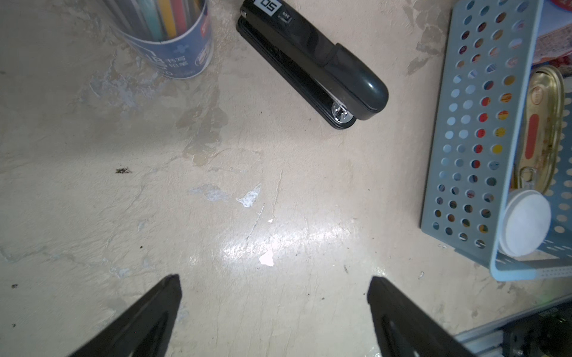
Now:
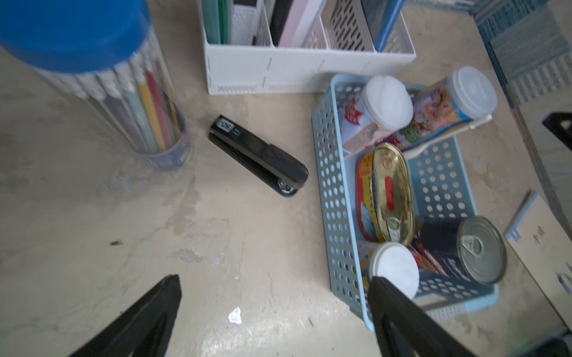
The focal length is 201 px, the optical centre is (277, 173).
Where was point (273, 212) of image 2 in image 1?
[318, 148]
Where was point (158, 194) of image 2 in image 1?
[169, 110]
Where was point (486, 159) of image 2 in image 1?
out of view
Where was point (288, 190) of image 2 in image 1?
[342, 119]
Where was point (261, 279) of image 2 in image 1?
[298, 224]
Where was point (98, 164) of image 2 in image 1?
[78, 56]
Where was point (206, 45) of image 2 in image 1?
out of view
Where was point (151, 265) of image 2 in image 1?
[170, 200]
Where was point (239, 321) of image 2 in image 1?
[270, 264]
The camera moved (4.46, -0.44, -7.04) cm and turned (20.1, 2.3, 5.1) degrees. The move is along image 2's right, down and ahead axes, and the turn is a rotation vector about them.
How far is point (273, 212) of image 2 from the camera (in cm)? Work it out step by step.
Match in image 1: (318, 148)
Lens distortion: small
Corrected for the turn = (318, 148) rotated by (-20.1, -2.3, -5.1) degrees = (311, 216)
Disparity in x = 311 − 273 = 38 px
Pixels from centre = 311 − 277 = 34 px
Depth = (focal length × move right − pixels from centre × move ahead) ÷ disparity = (201 × 4.46 − 34 × (-7.04)) ÷ 38 = (896.46 − (-239.36)) ÷ 38 = 1135.82 ÷ 38 = 29.9 cm
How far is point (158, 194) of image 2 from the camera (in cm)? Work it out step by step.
Match in image 1: (169, 110)
Lens distortion: small
Corrected for the turn = (169, 110) rotated by (-20.1, -2.3, -5.1) degrees = (161, 192)
Disparity in x = 161 − 158 = 3 px, too small to triangulate
Depth by eye ≈ 26.1 cm
